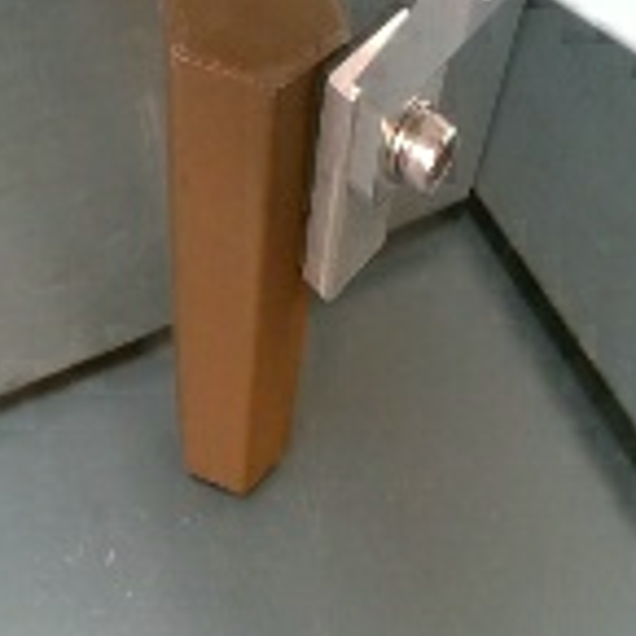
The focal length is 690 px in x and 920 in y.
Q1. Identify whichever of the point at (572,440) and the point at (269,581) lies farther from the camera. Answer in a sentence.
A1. The point at (572,440) is farther.

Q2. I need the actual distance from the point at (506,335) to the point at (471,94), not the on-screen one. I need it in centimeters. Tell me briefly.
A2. Best guess: 6 centimeters.

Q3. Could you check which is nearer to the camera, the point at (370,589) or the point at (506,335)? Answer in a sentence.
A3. The point at (370,589) is closer.

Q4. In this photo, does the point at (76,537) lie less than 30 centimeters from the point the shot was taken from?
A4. yes

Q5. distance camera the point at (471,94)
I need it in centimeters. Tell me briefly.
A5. About 24 centimeters from the camera.

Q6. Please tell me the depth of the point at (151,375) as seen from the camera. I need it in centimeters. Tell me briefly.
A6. 20 centimeters from the camera.

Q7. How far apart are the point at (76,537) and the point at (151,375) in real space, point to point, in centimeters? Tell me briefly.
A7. About 4 centimeters.

